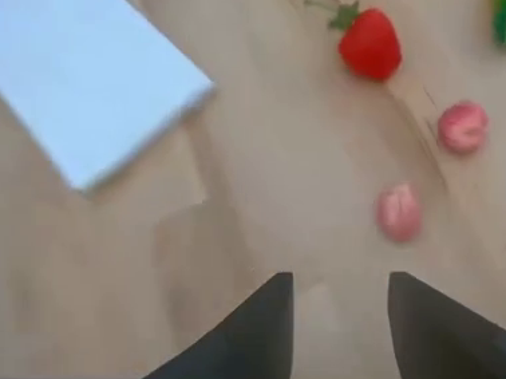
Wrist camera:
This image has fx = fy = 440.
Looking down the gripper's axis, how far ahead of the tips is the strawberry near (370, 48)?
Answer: About 198 mm, forward only.
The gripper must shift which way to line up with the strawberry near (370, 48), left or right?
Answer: I'd say right.
